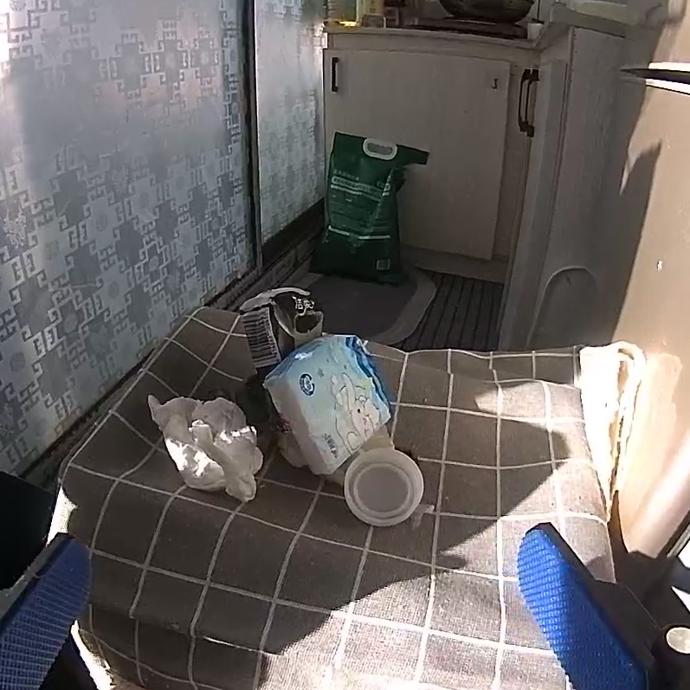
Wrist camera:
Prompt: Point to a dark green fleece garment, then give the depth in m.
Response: dark green fleece garment not visible

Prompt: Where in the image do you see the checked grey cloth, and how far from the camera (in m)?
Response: (390, 591), 0.210 meters

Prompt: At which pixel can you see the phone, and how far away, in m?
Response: not visible

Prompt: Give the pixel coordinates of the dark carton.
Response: (274, 327)

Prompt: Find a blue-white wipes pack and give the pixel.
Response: (334, 405)

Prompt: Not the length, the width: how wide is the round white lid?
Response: 0.041 meters

